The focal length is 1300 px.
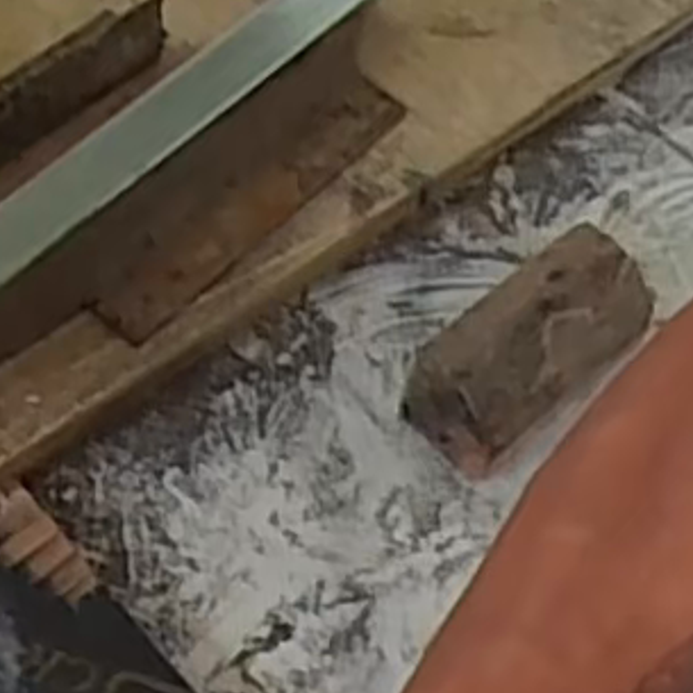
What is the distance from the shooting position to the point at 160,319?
0.530 meters

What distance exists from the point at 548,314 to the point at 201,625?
18.3 cm

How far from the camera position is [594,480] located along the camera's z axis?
291mm

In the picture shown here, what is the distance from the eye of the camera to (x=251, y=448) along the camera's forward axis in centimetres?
52.5

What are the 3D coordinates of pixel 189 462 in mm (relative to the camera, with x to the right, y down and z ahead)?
(-63, 47, 516)

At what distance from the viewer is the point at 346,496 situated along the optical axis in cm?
51.6

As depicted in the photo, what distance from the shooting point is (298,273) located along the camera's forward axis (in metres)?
0.561

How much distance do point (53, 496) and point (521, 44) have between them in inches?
12.40

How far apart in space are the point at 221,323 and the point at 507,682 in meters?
0.290

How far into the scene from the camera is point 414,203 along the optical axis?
1.941 feet

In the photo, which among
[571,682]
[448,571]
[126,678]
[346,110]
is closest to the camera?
[571,682]

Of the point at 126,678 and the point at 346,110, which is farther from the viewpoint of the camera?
the point at 346,110

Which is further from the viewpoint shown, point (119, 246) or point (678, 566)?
point (119, 246)

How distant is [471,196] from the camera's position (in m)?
0.608

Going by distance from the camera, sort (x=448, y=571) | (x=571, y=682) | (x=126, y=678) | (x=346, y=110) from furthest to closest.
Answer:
(x=346, y=110) → (x=448, y=571) → (x=126, y=678) → (x=571, y=682)

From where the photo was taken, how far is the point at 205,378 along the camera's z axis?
0.541 meters

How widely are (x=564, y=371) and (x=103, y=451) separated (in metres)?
0.187

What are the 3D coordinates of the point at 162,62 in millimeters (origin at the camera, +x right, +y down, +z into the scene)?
(-87, -134, 614)

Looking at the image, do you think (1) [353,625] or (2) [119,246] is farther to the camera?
(2) [119,246]

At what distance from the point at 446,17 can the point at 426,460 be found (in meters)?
0.242

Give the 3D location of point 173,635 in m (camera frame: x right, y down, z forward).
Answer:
(-0.064, 0.107, 0.474)

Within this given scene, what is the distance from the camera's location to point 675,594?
0.898ft

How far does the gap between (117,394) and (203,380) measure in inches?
1.60
